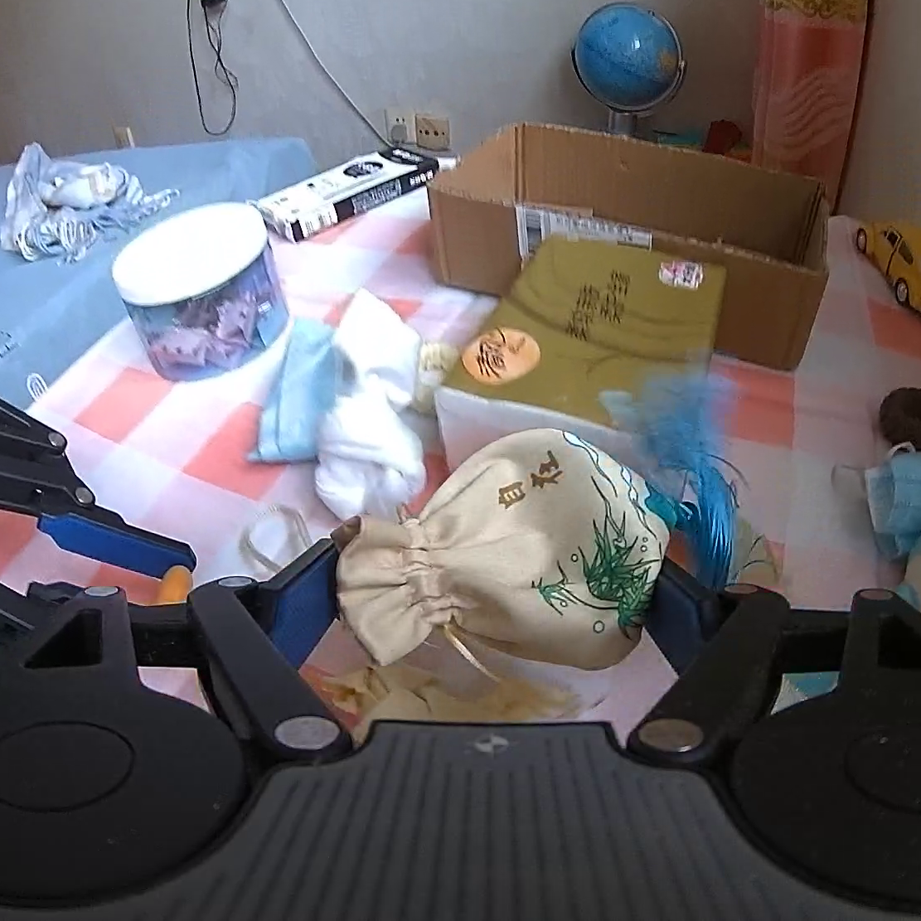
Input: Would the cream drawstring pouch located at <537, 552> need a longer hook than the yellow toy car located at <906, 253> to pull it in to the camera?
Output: No
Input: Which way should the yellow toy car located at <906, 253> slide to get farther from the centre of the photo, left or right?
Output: Right
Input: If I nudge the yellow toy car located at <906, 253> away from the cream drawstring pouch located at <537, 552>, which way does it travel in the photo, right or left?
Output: Right
